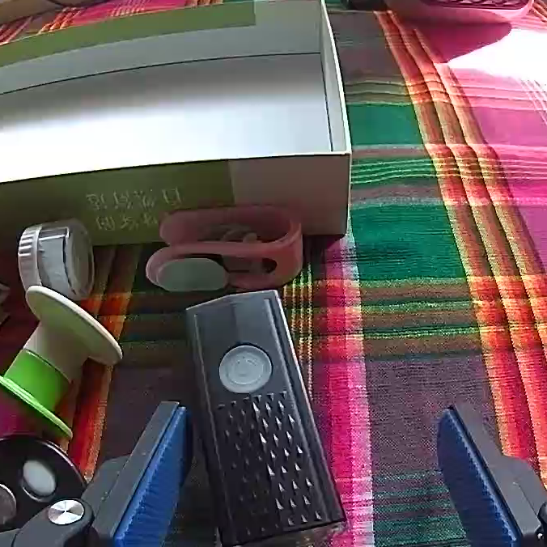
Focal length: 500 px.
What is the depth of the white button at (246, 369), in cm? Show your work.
Real size ~ 1.3 cm
Opposite edges: (219, 369), (271, 369)
Apparent size = 271 - 219 = 52 px
Distance from the camera = focal length * real size / apparent size = 500 * 1.3 / 52 = 12.5 cm
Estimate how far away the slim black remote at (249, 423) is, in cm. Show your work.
Real size ~ 2.5 cm
Opposite edges: (202, 433), (311, 412)
Apparent size = sqrt((311 - 202)**2 + (433 - 412)**2) = 111 px
Distance from the camera = focal length * real size / apparent size = 500 * 2.5 / 111 = 11.3 cm
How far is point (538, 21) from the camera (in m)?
0.32
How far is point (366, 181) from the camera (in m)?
0.19
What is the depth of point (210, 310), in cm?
12.8
